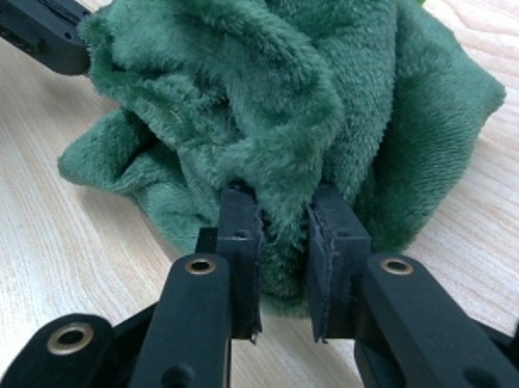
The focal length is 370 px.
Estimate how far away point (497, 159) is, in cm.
13.5
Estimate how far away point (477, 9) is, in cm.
17.4
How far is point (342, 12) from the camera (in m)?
0.084
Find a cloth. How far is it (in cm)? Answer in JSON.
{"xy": [293, 84], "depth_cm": 8.4}
